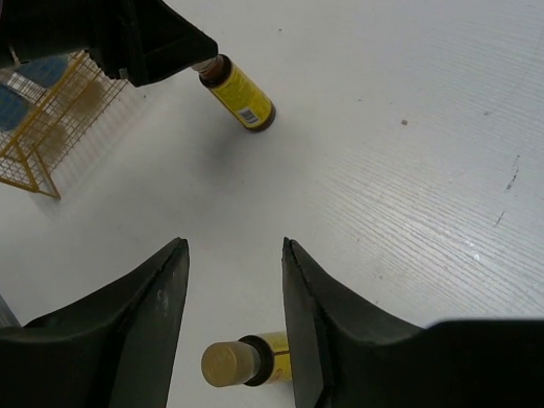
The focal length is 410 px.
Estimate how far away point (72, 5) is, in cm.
27.8
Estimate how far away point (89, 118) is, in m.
0.634
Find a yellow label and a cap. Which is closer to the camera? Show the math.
Yellow label: pixel (239, 94), depth ≈ 42.2 cm
Cap: pixel (229, 363), depth ≈ 26.7 cm
Depths: 26.7 < 42.2
Answer: cap
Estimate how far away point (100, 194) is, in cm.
58.2
